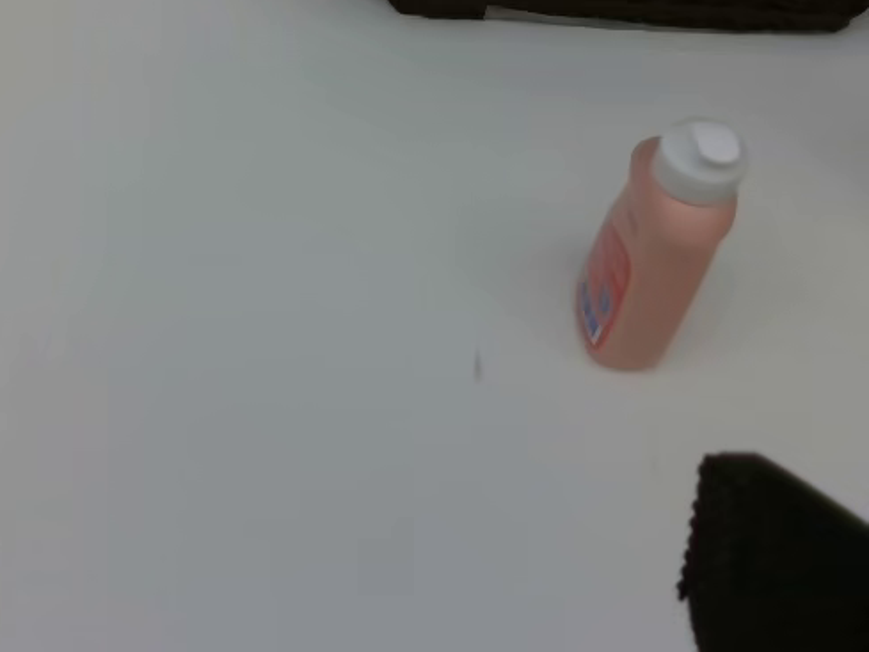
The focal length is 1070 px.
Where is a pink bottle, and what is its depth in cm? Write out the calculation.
Pixel: (665, 226)
Opposite edges: (606, 220), (709, 264)
Size in the image = sqrt((709 - 606)^2 + (264 - 220)^2) = 112 px
True size ≈ 3.8 cm
Distance = focal length * true size / size in the image = 1070 * 3.8 / 112 = 36.3 cm
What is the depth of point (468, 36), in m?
0.528
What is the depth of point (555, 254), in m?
0.446
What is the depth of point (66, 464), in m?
0.385
